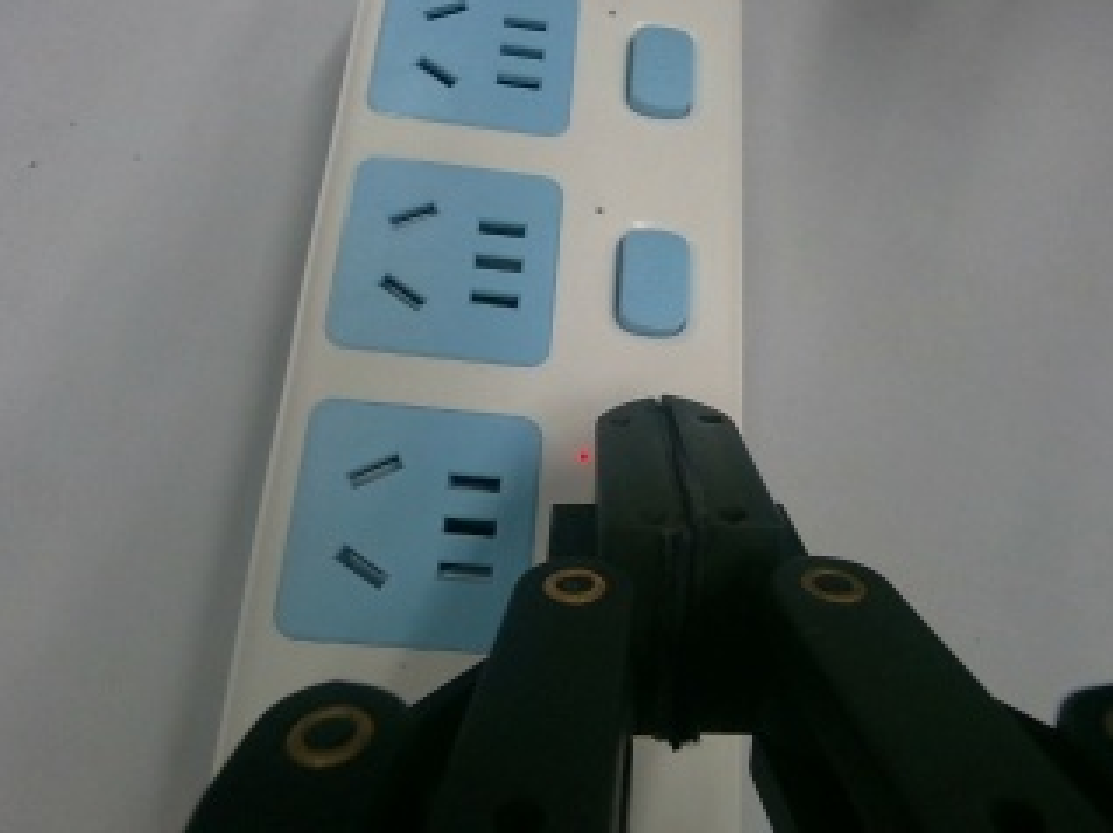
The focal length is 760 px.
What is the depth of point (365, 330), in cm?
11.6
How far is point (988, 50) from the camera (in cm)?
18.7
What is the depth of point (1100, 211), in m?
0.178
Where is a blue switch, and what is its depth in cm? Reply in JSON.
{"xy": [652, 281], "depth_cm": 12.3}
